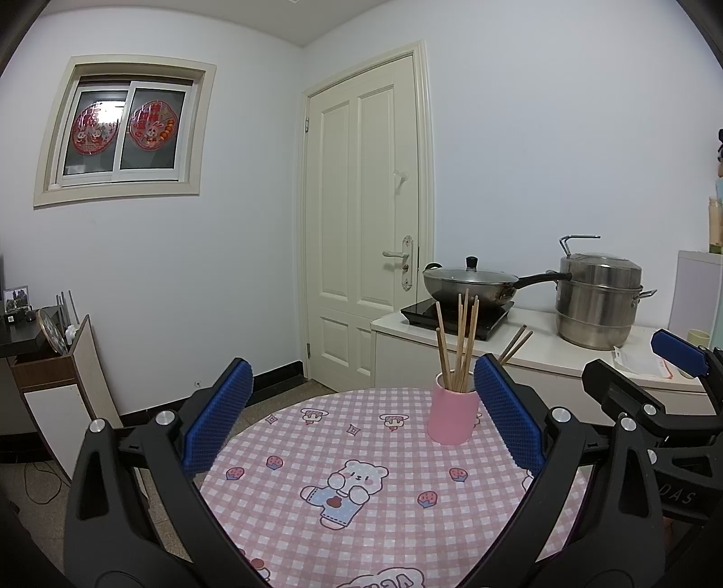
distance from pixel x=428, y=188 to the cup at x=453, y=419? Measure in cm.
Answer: 101 cm
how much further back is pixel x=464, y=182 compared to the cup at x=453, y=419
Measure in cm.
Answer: 68 cm
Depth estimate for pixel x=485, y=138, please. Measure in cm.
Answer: 96 cm
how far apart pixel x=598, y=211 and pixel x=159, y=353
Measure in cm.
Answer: 212 cm
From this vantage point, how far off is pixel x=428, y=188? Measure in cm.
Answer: 116 cm
